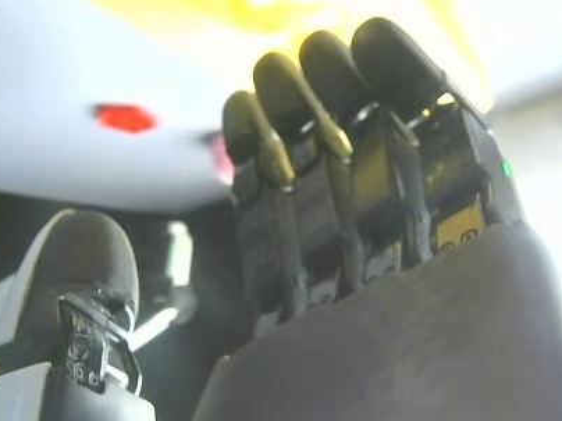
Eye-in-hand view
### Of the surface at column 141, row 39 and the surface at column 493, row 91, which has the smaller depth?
the surface at column 141, row 39

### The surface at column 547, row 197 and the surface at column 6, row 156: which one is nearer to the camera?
the surface at column 547, row 197

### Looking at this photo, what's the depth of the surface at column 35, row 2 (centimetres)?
25.4 cm

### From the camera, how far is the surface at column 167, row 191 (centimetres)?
64.4 cm

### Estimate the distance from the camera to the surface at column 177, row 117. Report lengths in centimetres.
40.7 cm

